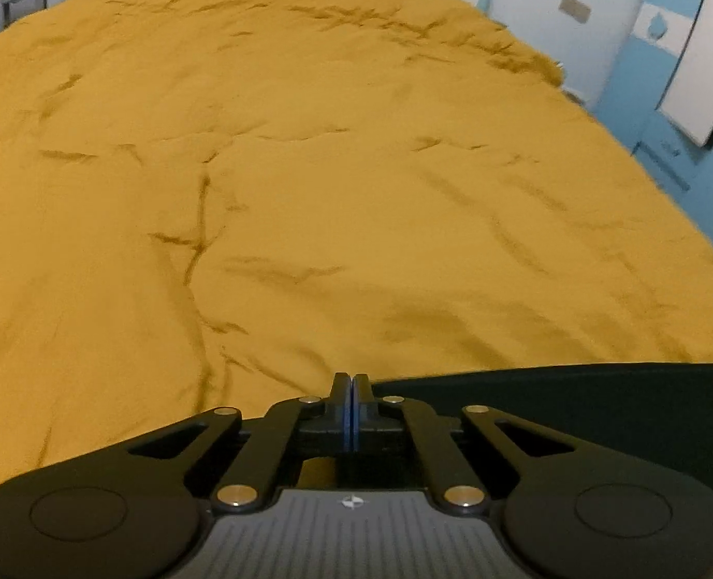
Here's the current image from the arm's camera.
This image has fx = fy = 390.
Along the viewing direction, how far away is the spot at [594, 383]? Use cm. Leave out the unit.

15.5

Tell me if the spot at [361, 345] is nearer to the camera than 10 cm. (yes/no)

no

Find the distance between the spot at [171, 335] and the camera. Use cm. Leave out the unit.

16.6

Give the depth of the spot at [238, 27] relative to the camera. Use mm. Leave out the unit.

656

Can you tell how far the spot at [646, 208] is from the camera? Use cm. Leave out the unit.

41.4

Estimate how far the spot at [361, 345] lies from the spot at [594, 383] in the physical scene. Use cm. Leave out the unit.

11.6

